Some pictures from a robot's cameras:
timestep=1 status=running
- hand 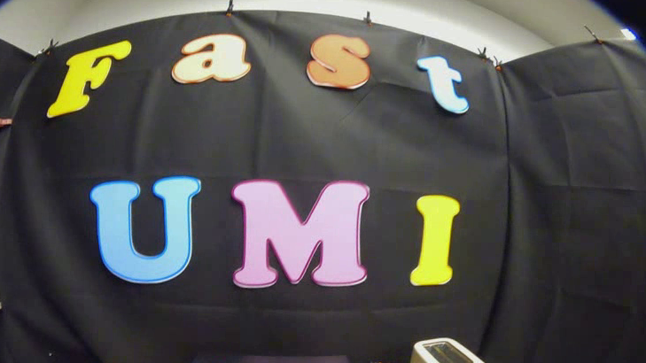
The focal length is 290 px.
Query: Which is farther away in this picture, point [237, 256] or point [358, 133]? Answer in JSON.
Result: {"estimate": "point [358, 133]"}
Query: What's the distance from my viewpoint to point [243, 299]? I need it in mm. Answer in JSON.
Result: {"estimate_mm": 672}
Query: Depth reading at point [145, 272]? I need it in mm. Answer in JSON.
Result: {"estimate_mm": 633}
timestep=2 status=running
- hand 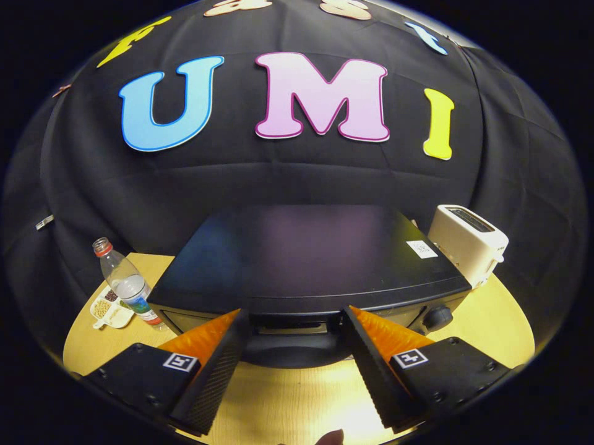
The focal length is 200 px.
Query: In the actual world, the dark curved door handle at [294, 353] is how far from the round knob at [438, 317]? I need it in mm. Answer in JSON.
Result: {"estimate_mm": 153}
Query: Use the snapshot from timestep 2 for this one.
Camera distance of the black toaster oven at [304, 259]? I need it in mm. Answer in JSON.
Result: {"estimate_mm": 192}
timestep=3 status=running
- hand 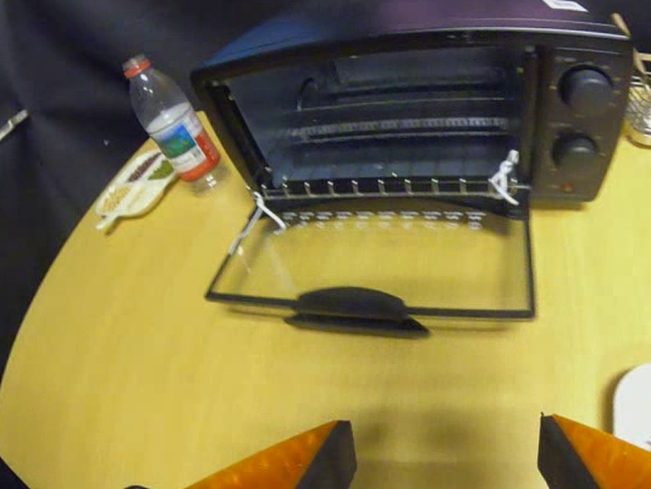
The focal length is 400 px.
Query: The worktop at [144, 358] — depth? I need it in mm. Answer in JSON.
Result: {"estimate_mm": 358}
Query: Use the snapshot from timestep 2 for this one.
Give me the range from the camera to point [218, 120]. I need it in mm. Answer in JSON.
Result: {"estimate_mm": 413}
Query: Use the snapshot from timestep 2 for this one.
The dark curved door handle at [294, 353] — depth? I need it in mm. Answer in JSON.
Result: {"estimate_mm": 125}
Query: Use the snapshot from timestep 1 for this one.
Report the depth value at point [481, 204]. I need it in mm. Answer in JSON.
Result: {"estimate_mm": 889}
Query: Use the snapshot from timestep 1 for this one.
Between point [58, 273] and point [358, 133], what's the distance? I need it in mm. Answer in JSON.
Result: {"estimate_mm": 1022}
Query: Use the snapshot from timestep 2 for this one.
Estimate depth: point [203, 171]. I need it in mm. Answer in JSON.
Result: {"estimate_mm": 471}
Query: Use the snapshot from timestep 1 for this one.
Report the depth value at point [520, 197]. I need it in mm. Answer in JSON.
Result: {"estimate_mm": 898}
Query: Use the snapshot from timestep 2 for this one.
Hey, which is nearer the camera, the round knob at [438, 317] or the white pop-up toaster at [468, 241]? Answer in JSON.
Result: {"estimate": "round knob"}
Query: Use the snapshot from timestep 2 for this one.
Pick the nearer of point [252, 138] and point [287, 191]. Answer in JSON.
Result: {"estimate": "point [252, 138]"}
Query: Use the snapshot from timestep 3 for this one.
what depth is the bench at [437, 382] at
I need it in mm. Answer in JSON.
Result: {"estimate_mm": 251}
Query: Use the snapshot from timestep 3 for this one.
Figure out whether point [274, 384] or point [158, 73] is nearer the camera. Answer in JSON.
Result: {"estimate": "point [274, 384]"}
